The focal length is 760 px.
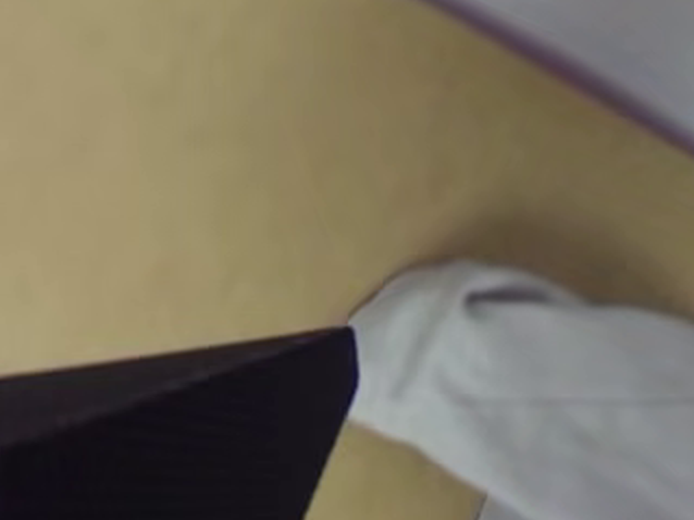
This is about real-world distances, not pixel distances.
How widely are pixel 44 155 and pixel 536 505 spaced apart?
0.698 feet

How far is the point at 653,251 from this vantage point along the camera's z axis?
1.043 feet

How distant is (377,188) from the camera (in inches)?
10.81

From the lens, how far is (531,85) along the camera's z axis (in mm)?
306

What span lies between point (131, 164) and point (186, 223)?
1.05 inches

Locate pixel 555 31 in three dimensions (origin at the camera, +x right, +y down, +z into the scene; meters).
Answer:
(0.088, -0.098, 0.304)

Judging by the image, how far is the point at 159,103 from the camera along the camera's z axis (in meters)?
0.250

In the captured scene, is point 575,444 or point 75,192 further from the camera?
point 575,444

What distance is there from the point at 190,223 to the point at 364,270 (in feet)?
0.209

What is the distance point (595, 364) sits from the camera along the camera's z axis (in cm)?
28.5

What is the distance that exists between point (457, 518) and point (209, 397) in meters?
0.212

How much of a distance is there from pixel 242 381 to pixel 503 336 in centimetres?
20.3

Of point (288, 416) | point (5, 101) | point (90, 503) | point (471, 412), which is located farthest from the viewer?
point (471, 412)

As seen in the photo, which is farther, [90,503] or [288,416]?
[288,416]

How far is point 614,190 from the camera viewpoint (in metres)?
0.315

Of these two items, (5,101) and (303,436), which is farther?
(5,101)

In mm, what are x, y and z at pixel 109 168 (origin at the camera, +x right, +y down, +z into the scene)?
(-80, -27, 241)

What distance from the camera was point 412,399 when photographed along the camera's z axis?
25.9 centimetres

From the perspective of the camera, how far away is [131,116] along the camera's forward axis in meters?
0.246

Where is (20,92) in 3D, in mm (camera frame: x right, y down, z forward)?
(-113, -50, 232)

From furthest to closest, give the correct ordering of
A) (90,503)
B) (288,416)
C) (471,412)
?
(471,412)
(288,416)
(90,503)

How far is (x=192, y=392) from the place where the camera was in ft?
0.239

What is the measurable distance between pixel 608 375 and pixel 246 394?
0.773 feet
